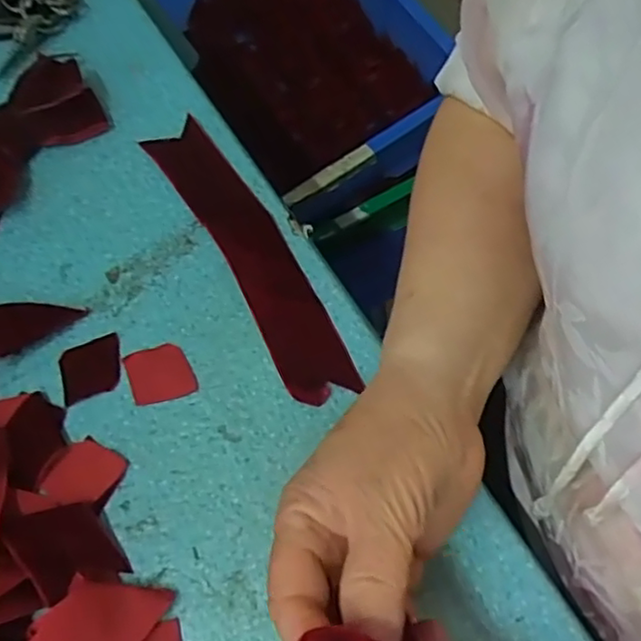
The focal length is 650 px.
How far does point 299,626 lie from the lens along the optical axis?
228 mm

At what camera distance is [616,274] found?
0.20m

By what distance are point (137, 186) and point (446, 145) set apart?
200 millimetres

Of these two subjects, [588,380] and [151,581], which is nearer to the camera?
[588,380]

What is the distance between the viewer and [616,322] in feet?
0.68

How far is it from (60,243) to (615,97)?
0.33m

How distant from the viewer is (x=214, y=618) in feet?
0.99

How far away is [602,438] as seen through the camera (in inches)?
9.26

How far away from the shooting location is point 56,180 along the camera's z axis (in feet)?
1.41

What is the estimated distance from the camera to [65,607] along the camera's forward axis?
0.29m

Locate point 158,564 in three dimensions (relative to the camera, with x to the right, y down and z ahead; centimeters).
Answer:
(-7.8, 11.8, 31.6)

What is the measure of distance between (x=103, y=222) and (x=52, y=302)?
0.06m

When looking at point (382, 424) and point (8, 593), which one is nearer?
point (382, 424)

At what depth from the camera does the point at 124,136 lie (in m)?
0.44

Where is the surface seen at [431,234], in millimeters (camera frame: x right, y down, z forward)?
(55, -43, 323)

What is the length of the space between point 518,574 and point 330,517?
4.15 inches

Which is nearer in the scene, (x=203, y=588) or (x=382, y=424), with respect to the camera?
(x=382, y=424)

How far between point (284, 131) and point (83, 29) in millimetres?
262

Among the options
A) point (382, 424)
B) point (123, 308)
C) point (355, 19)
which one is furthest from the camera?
point (355, 19)

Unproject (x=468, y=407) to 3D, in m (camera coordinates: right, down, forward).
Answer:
(0.065, 0.038, 0.286)

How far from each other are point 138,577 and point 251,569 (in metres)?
0.06

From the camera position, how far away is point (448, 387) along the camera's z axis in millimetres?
276

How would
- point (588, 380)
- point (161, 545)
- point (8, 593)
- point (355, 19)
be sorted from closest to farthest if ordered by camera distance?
point (588, 380) → point (8, 593) → point (161, 545) → point (355, 19)
